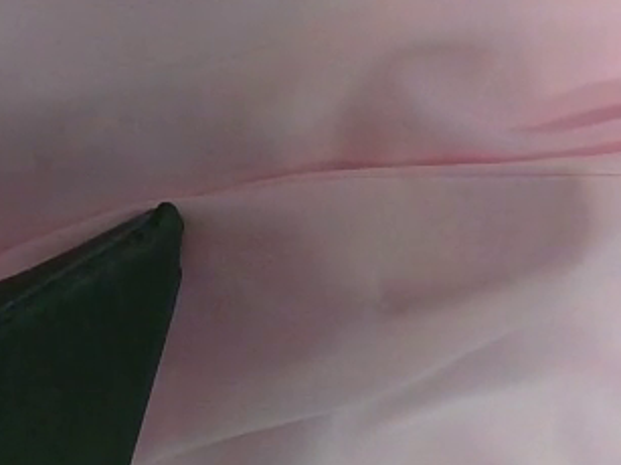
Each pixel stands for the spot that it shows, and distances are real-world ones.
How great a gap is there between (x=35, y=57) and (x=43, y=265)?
1.59 inches

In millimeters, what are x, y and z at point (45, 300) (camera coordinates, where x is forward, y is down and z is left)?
(108, 8, 33)

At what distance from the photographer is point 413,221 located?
0.605ft

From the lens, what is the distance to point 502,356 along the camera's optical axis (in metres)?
0.211

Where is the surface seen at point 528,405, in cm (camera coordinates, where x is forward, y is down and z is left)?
(22.1, 4.8, -6.1)

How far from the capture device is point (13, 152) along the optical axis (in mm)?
147

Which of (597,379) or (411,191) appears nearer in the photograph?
(411,191)

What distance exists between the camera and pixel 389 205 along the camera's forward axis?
0.181m

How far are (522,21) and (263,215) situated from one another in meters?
0.076

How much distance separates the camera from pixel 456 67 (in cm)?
17.6

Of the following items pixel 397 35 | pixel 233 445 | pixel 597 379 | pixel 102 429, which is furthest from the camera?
pixel 597 379

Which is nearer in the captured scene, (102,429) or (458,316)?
(102,429)

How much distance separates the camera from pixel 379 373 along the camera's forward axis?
19.2 cm

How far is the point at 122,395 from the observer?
133 mm

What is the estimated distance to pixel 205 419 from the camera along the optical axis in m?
0.180

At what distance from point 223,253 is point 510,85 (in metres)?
0.077

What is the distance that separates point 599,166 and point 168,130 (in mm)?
114

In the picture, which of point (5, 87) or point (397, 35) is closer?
point (5, 87)

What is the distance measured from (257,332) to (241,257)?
0.057 ft

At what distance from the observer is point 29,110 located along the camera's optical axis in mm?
144

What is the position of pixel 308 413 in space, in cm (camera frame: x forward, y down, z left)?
(19.0, 4.1, 0.0)

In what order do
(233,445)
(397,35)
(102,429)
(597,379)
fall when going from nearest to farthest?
(102,429) → (397,35) → (233,445) → (597,379)

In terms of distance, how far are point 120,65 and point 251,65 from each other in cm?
2.5
